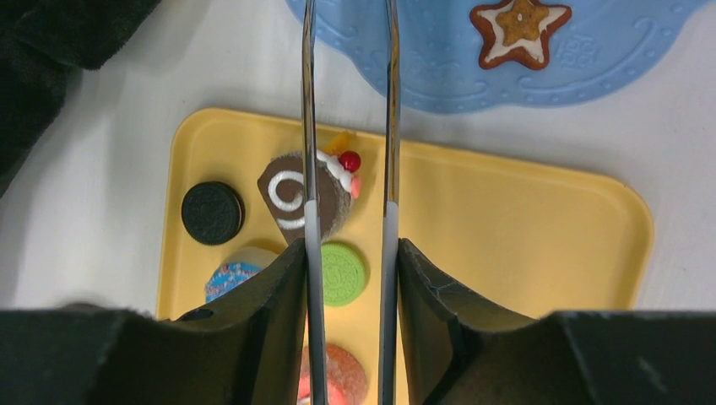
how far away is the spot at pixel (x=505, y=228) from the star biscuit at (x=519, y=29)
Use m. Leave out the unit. 0.114
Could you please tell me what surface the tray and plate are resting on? A plain white surface
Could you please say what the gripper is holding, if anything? The gripper doesn't appear to be holding anything.
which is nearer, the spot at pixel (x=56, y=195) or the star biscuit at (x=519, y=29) star biscuit at (x=519, y=29)
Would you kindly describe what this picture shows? A gripper is over a yellow tray of toy-like or real sweets, including a brown swirl cake slice and round black and green pieces, with a star-shaped biscuit on a blue plate nearby.
